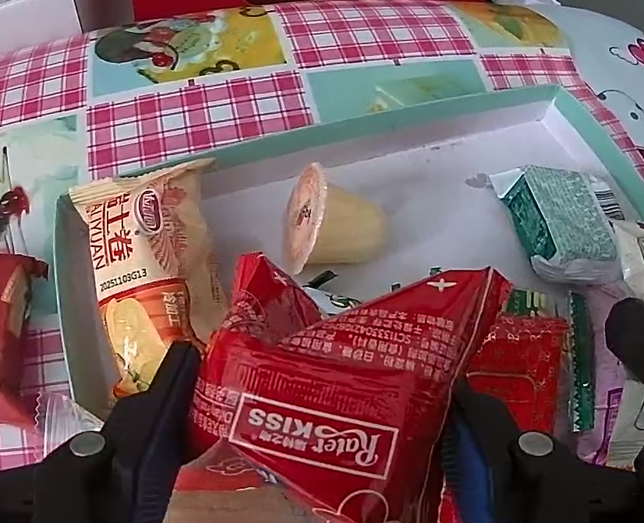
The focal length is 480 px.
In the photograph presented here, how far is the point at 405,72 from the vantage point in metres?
0.27

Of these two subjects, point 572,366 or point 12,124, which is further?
point 12,124

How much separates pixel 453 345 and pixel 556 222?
14.2 cm

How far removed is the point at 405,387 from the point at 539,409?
107 mm

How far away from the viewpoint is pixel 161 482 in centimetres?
7.6

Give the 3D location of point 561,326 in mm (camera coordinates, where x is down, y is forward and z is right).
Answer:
(27, 169, 93)

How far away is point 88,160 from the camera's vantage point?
22.7cm

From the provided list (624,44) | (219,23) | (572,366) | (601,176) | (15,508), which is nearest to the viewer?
(15,508)

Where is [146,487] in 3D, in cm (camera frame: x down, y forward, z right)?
(3.8, 7.0, -2.9)

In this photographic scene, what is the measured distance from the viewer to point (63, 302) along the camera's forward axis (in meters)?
0.17

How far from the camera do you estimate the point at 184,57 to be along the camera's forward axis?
0.26 m

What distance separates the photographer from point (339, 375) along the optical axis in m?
0.08

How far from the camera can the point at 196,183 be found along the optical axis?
7.26 inches

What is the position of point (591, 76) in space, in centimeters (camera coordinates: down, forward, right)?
(-13.9, 30.9, 21.1)

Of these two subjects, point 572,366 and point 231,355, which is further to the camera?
point 572,366

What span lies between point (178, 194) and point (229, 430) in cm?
11.8

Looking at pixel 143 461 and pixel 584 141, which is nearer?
pixel 143 461

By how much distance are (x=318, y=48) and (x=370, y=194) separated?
10.4cm

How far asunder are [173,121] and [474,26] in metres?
0.22

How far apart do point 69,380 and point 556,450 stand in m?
0.15

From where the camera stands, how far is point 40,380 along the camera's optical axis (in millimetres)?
179

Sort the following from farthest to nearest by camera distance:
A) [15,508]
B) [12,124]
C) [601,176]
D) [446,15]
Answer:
[446,15]
[601,176]
[12,124]
[15,508]

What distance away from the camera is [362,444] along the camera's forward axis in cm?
7.6
